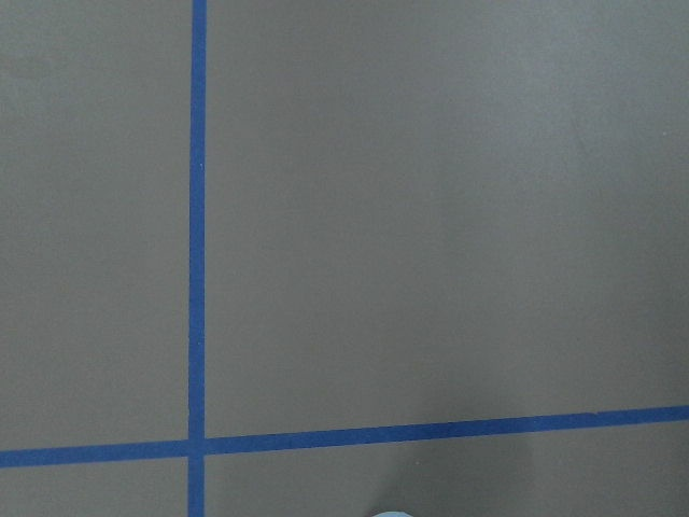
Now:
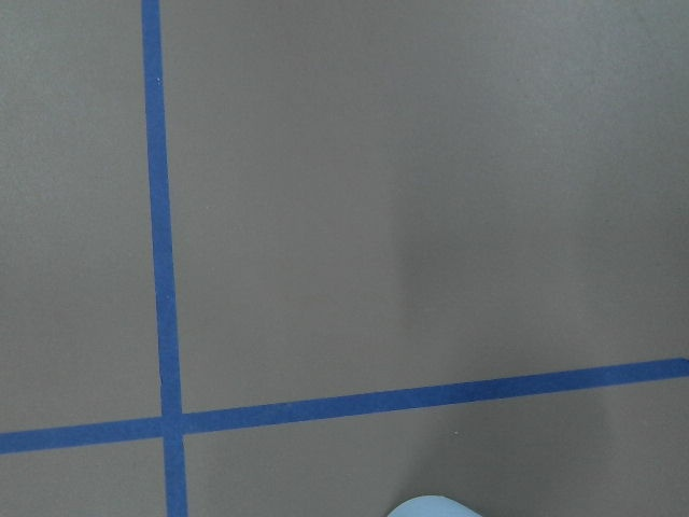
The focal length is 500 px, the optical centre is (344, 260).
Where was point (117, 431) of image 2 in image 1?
[151, 450]
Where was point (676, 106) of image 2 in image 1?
[601, 216]
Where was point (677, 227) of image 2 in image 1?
[595, 311]
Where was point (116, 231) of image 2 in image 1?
[159, 288]
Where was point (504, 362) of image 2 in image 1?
[457, 409]
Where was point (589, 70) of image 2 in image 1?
[537, 184]
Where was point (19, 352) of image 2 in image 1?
[74, 383]
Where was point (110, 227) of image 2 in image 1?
[154, 285]
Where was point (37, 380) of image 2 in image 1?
[88, 406]
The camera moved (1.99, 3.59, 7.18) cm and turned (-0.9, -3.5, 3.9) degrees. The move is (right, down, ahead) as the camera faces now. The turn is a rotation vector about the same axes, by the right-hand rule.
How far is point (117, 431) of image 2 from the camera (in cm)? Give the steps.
Match in image 1: (151, 450)
Lens distortion: small
With the camera's turn undone = (151, 450) rotated by (0.9, 3.5, -3.9) degrees = (199, 449)
Disparity in x = 199 - 117 = 82 px
Pixels from centre = 199 - 344 = -145 px
Depth = (focal length · move right - pixels from centre · move ahead) / disparity = (500 · 1.99 - (-145) · 7.18) / 82 = (995 - (-1041.1)) / 82 = 2036.1 / 82 = 24.8 cm
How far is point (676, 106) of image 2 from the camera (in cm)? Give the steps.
Match in image 1: (601, 216)
Lens distortion: small
With the camera's turn undone = (601, 216) rotated by (0.9, 3.5, -3.9) degrees = (637, 187)
Disparity in y = 187 - 106 = 81 px
Pixels from centre = 187 - 260 = -73 px
Depth = (focal length · move down - pixels from centre · move ahead) / disparity = (500 · 3.59 - (-73) · 7.18) / 81 = (1795 - (-524.14)) / 81 = 2319.14 / 81 = 28.6 cm
